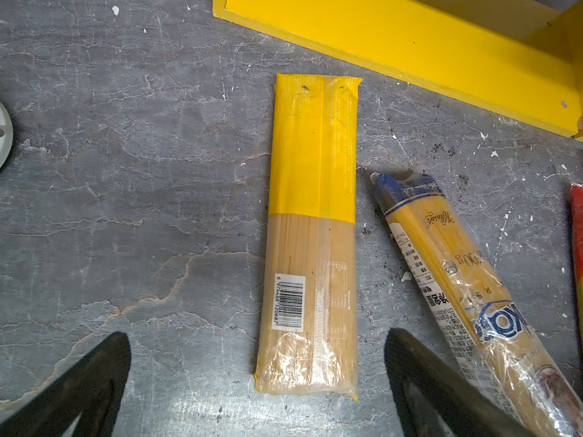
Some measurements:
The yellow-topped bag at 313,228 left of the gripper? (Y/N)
N
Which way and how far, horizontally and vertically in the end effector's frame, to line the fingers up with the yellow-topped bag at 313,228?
right by 1.9 inches, down by 1.2 inches
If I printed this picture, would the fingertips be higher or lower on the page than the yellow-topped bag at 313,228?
lower
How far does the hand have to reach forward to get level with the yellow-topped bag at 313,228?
~4.9 inches
